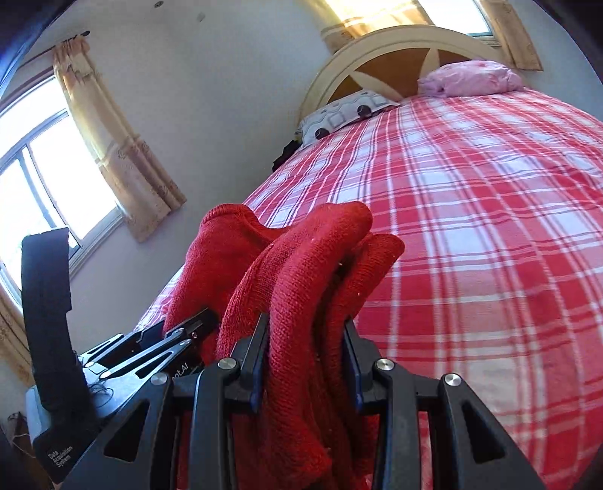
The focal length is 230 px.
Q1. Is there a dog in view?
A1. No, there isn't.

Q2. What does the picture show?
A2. A black gripper holds a bunched-up red knit fabric item beside a bed in a bright room.

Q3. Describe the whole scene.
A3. In a bedroom with pale walls, a gripper clutches folded red knit fabric in front of a bed with a plaid cover. Two pillows rest near a rounded headboard, and daylight comes through windows with beige curtains.

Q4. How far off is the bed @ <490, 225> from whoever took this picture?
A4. About 20.6 centimeters.

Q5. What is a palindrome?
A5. A palindrome is a word or phrase that reads the same forwards and backwards.

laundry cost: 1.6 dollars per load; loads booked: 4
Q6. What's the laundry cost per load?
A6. 1.6 dollars

